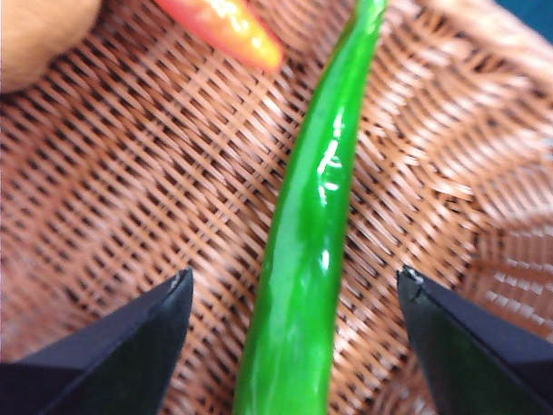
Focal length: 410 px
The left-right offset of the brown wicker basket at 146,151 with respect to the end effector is 2.5 in left.
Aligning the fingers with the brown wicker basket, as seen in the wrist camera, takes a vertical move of 1.1 in up.
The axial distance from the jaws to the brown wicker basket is 2.2 in.
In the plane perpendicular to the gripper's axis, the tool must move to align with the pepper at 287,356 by 0.1 in left and 1.0 in down.
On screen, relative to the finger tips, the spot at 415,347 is lower.
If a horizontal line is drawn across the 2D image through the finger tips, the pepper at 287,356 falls below it.
